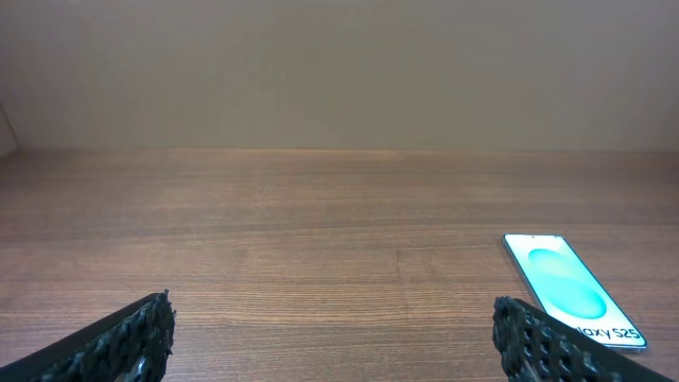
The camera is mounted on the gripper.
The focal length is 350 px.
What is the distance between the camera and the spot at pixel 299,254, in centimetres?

Maybe 38 cm.

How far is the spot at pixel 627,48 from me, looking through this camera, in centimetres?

Around 56 cm.

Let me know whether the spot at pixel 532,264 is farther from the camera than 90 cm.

no

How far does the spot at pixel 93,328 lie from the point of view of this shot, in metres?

It's about 0.07 m away.

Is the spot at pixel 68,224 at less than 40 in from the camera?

yes

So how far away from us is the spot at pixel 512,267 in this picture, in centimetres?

The depth is 36 cm.

